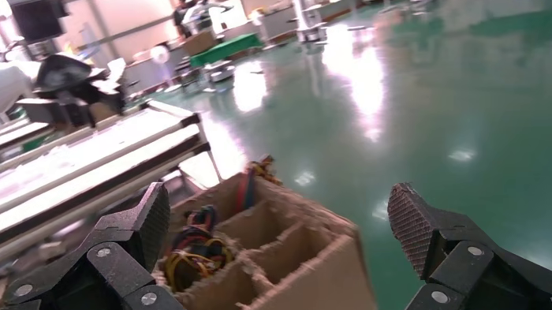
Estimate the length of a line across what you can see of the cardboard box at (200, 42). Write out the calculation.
Physical size ≈ 48.1 cm
Edge pixels: (184, 49), (213, 37)
Size in pixels = √((213 - 184)² + (49 - 37)²) = 31 px
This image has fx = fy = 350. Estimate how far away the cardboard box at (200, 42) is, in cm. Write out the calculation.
Depth = focal length · physical size / size in pixels = 350 · 48.1 / 31 = 543.1 cm
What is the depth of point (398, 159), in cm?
219.8
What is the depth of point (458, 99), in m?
2.63
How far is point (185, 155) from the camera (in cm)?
122.9
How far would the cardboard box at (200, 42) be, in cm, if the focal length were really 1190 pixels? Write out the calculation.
Depth = focal length · physical size / size in pixels = 1190 · 48.1 / 31 = 1846.4 cm
